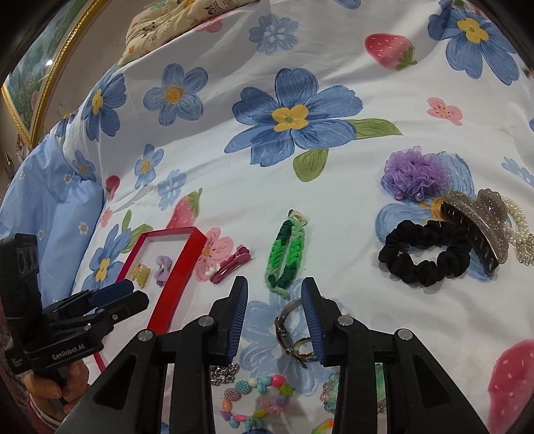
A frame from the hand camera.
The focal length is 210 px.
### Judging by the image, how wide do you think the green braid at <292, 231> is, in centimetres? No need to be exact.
3

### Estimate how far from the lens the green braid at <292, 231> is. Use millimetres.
218

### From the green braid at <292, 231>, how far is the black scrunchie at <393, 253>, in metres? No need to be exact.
0.11

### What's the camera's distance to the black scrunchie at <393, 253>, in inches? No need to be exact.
6

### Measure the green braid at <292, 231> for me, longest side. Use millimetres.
81

